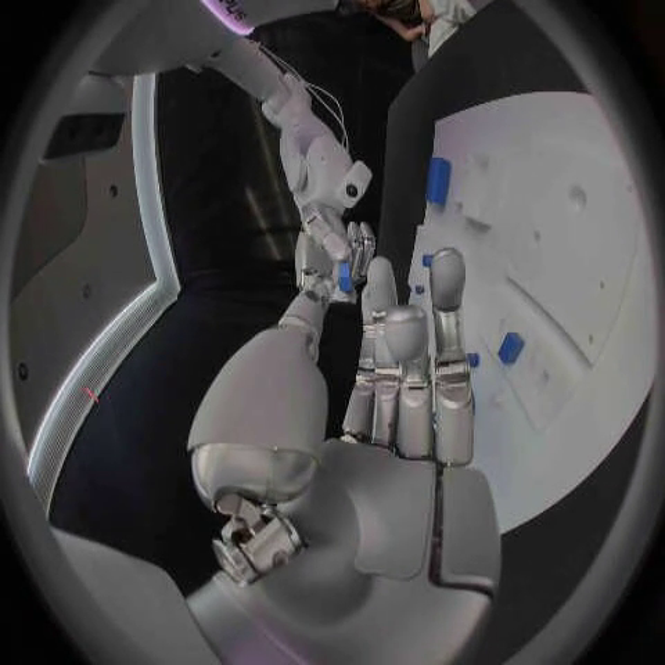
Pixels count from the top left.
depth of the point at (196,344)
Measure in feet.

Roughly 3.3 feet

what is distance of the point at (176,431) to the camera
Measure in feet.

Roughly 2.1 feet

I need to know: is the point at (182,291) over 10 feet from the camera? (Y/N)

N

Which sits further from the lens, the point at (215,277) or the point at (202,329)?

The point at (215,277)

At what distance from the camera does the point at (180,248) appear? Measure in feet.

Roughly 4.1 feet

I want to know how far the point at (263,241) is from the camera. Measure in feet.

Roughly 4.0 feet

